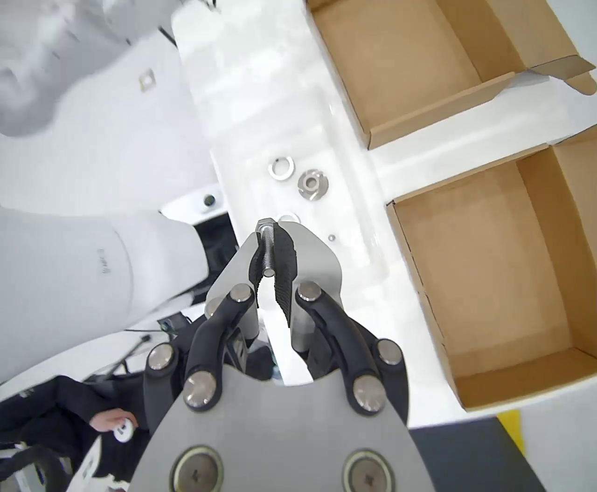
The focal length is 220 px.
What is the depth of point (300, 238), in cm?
11.1
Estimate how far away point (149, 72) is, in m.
1.324
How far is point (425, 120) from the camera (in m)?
0.334
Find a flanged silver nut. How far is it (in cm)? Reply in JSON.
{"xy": [313, 182], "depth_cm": 39.8}
